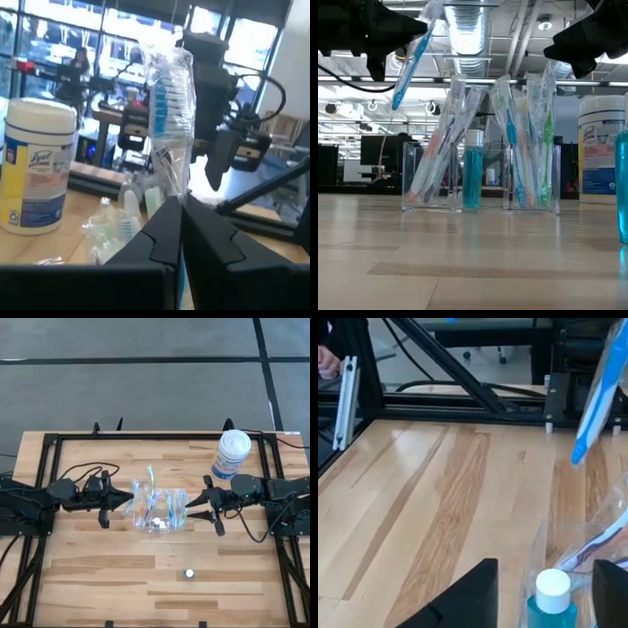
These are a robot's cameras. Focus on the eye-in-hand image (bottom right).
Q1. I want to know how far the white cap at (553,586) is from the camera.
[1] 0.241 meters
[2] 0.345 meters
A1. [1] 0.241 meters

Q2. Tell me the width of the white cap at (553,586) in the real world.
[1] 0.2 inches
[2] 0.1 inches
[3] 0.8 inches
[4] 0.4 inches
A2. [3] 0.8 inches

